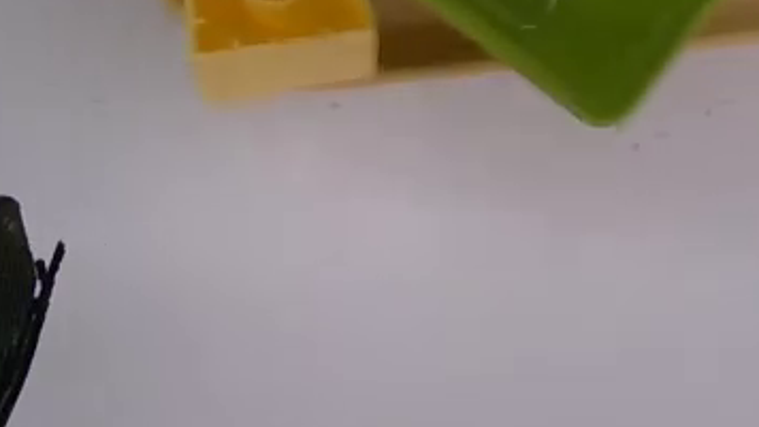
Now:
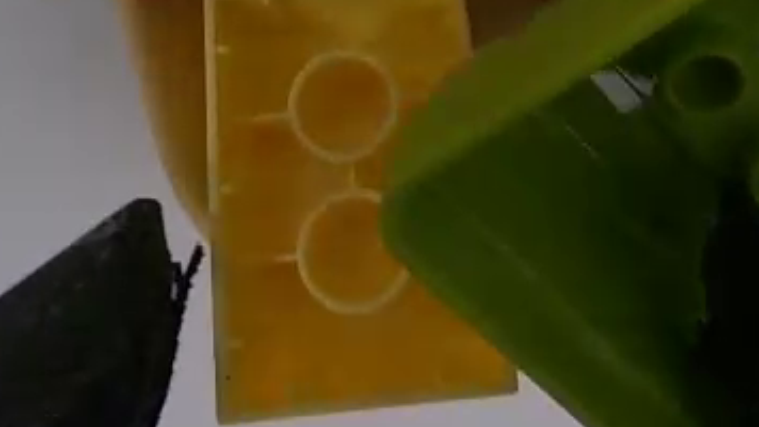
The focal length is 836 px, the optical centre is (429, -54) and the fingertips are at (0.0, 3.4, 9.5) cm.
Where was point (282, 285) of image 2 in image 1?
[231, 1]
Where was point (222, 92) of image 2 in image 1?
out of view
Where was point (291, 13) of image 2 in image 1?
out of view
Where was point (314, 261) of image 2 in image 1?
out of view
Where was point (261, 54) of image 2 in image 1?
out of view
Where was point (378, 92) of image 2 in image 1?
out of view
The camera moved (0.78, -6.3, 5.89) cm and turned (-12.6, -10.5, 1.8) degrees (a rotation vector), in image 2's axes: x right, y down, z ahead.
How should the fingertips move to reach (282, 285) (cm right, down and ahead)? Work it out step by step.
Same point in image 1: (231, 1)
Lens distortion: small
With the camera's turn undone = (231, 1) rotated by (12.6, 10.5, -1.8) degrees = (386, -180)
Shift in y = -180 - 285 = -465 px
Pixels from centre = -180 - (-54) = -126 px
Depth = (focal length * move down - pixels from centre * move ahead) / shift = (836 * (-6.3) - (-126) * 5.89) / (-465) = (-5266.8 - (-742.14)) / (-465) = -4524.66 / (-465) = 9.7 cm
Right of the camera = (x - centre x) * depth / focal length = (282 - 429) * 9.7 / 836 = -1.7 cm
Down from the camera = (y - centre y) * depth / focal length = (285 - (-54)) * 9.7 / 836 = 3.9 cm
From the fingertips = (right, down, depth) - fingertips = (-1.7, 3.9, 9.7) - (0.0, 3.4, 9.5) = (-1.7, 0.5, 0.2) cm
Between the fingers? yes
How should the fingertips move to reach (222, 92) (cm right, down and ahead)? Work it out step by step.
Same point in image 1: out of view, so can't triangulate
Depth ≈ 10.0 cm
Right of the camera = (x - centre x) * depth / focal length = (222 - 429) * 10.0 / 836 = -2.5 cm
Down from the camera = (y - centre y) * depth / focal length = (92 - (-54)) * 10.0 / 836 = 1.7 cm
From the fingertips = (right, down, depth) - fingertips = (-2.5, 1.7, 10.0) - (0.0, 3.4, 9.5) = (-2.5, -1.7, 0.5) cm
Between the fingers? maybe
